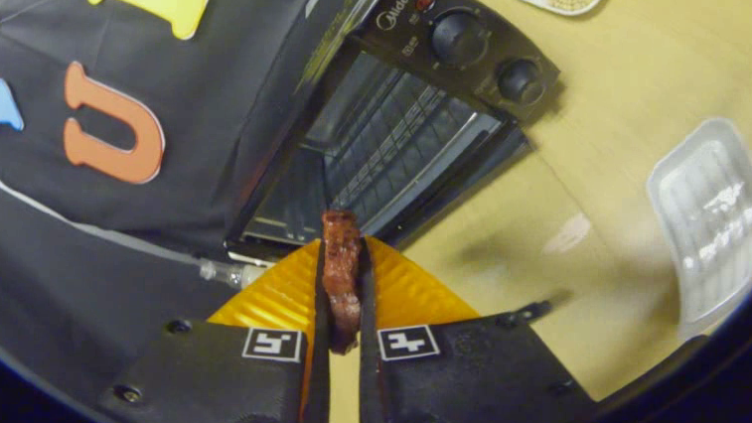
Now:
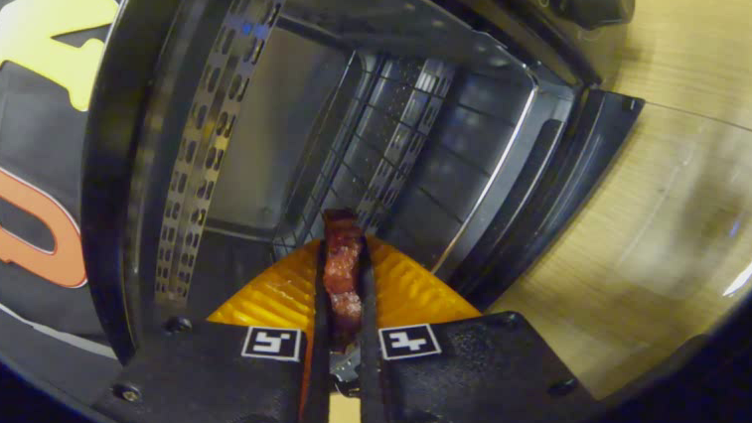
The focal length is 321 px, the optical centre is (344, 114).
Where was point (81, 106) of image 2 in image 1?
[183, 36]
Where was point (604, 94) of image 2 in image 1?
[515, 129]
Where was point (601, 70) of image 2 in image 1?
[521, 115]
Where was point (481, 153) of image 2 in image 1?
[448, 134]
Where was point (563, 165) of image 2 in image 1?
[481, 154]
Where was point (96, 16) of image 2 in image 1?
out of view
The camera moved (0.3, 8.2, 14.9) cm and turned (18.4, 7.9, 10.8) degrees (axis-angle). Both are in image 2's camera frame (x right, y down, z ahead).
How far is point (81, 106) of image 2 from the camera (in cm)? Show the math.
Same point in image 1: (183, 36)
Lens distortion: too large to triangulate
Depth: about 37.2 cm
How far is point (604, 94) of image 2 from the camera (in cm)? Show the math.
Same point in image 1: (515, 129)
Lens distortion: too large to triangulate
Depth: about 11.0 cm
